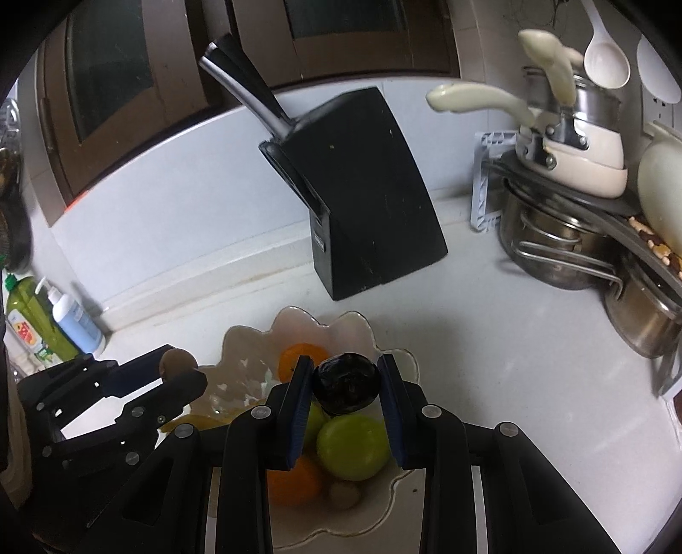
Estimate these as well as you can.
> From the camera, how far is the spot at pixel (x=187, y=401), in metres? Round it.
0.12 metres
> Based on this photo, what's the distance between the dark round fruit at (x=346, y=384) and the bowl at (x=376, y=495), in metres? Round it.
0.09 metres
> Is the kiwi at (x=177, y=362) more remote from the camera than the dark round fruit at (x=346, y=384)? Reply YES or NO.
YES
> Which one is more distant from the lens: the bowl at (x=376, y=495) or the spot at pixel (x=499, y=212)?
the spot at pixel (x=499, y=212)
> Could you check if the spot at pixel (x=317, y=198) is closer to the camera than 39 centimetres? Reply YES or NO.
YES
